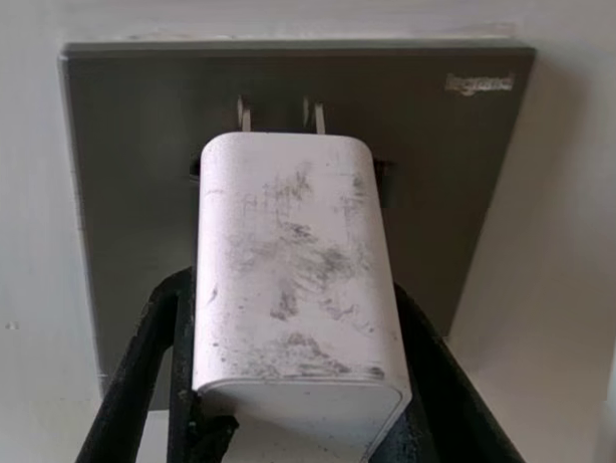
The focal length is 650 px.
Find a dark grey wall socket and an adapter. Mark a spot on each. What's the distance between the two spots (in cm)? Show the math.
Dark grey wall socket: pixel (142, 153), depth ≈ 12.6 cm
Adapter: pixel (294, 273), depth ≈ 9.9 cm
Offset in the image plane ≈ 3.7 cm
Depth offset = 12.6 − 9.9 = 2.7 cm
Straight-line distance = √(offset in the image plane² + depth offset²) = √(3.7² + 2.7²) = 4.6 cm
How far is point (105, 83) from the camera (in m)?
0.12
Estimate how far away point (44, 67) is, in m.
0.12
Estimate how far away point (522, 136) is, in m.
0.14
